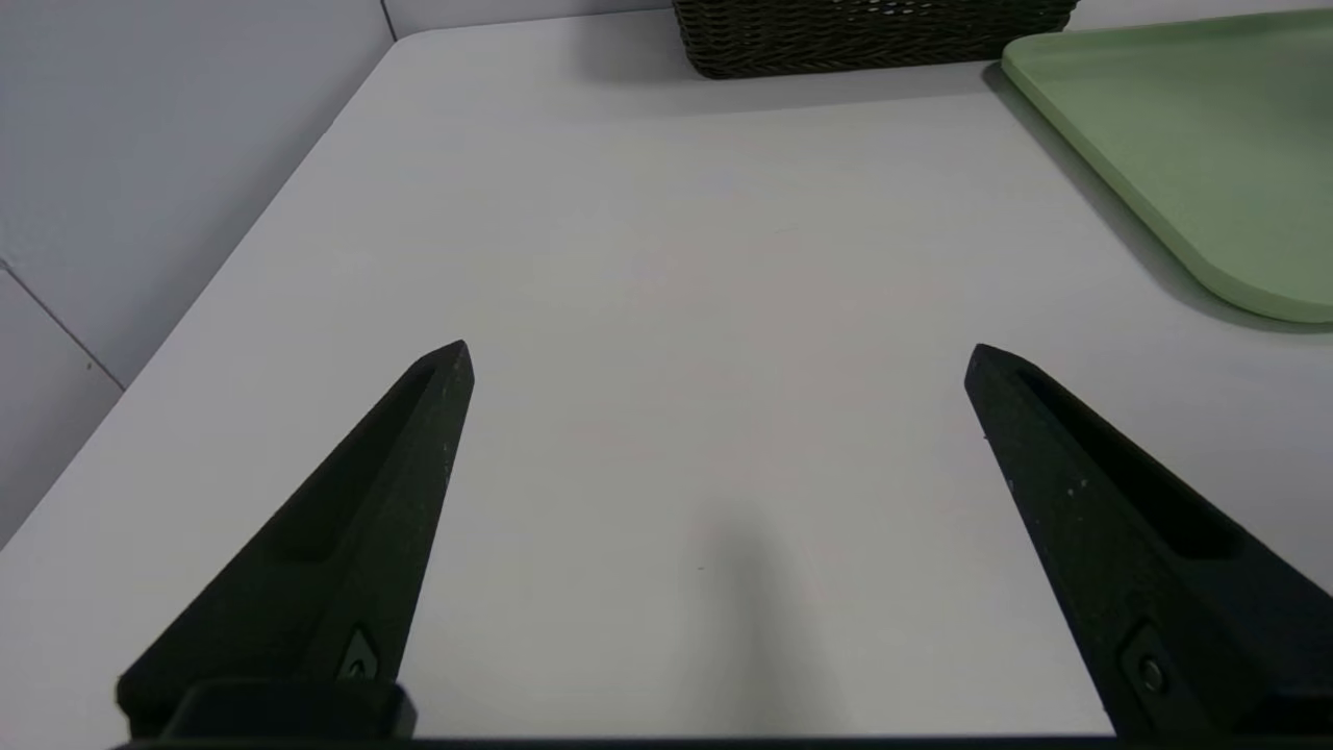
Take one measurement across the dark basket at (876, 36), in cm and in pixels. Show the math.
Physical size ≈ 20.9 cm
Opposite edges: (682, 40), (1012, 40)
Apparent size = 1012 - 682 = 330 px
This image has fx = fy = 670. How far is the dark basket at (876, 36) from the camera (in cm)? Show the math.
Depth = focal length · physical size / apparent size = 670 · 20.9 / 330 = 42.4 cm
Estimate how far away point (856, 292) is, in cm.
27.8
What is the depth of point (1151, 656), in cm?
7.5
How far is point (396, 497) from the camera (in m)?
0.085
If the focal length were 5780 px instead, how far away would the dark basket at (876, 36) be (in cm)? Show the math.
Depth = focal length · physical size / apparent size = 5780 · 20.9 / 330 = 366.1 cm
